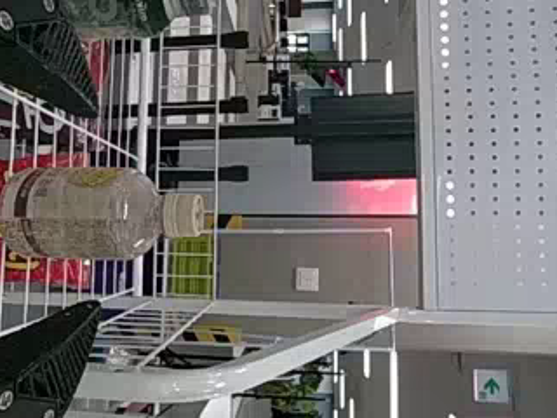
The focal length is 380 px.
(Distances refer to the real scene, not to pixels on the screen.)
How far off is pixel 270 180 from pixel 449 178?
1.734m

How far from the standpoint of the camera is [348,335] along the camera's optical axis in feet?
1.093

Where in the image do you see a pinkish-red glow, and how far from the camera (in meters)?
(385, 197), 2.108 meters

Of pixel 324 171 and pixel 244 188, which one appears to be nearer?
pixel 324 171

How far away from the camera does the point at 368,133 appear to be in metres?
1.411

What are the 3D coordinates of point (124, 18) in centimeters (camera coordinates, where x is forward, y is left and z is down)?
(25.8, 11.0, -13.6)

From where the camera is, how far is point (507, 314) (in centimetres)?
43.9

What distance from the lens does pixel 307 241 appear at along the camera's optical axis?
2095 millimetres

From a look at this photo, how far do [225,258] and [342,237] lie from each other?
655 mm

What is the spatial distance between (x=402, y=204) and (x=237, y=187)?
3.002ft

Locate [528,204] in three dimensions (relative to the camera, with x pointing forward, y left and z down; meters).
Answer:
(0.449, -0.281, -0.005)

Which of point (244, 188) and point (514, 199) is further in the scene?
point (244, 188)

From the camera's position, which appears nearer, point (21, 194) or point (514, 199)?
point (21, 194)

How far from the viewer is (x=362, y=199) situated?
2.114m

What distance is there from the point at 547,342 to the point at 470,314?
1.985 meters

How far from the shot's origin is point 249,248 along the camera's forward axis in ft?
6.955

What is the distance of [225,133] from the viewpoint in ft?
4.625

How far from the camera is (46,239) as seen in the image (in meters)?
0.229
